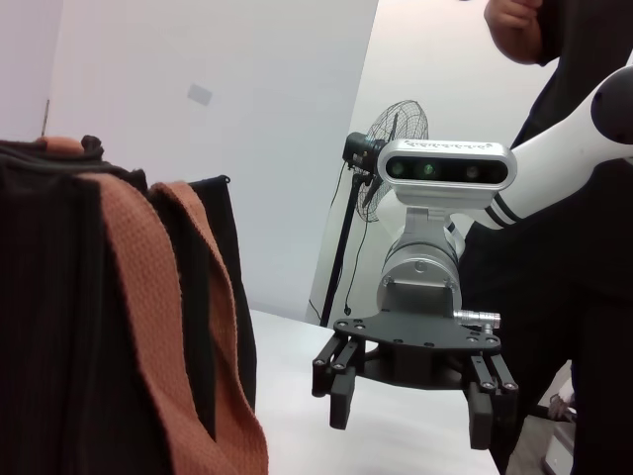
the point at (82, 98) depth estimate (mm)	814
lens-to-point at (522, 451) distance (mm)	2239
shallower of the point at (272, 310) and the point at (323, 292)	point at (272, 310)
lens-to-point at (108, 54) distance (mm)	801
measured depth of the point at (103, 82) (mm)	808
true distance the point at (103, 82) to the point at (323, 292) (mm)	1888
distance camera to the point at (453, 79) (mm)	2021
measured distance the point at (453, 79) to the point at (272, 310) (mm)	1438
